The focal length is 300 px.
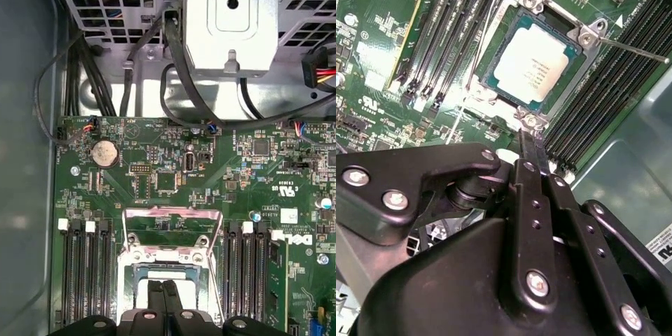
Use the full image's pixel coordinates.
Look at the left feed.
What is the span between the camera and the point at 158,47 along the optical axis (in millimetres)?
248

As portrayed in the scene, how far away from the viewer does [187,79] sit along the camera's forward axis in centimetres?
16.9

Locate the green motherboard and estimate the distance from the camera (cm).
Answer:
[152,172], 23.4 cm

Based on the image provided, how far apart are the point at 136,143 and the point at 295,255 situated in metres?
0.152

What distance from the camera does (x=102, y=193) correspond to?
0.759ft

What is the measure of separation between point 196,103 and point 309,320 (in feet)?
0.620

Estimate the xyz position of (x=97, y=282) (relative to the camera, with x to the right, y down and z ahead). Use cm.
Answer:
(-5.5, 8.9, 22.7)

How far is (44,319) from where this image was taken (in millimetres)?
220

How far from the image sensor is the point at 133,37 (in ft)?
0.763

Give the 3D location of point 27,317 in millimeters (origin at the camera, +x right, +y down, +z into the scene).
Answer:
(-94, 101, 191)

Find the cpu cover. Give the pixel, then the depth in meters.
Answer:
(172, 212), 0.233 meters

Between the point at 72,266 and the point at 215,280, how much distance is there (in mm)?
111

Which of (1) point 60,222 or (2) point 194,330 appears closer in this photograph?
(2) point 194,330

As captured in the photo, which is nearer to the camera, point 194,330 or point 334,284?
point 194,330

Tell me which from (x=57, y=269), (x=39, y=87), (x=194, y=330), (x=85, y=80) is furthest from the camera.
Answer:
(x=85, y=80)

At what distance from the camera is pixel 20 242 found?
177 millimetres

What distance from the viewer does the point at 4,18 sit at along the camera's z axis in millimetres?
148

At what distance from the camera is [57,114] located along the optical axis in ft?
0.771

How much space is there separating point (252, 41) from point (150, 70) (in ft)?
0.367
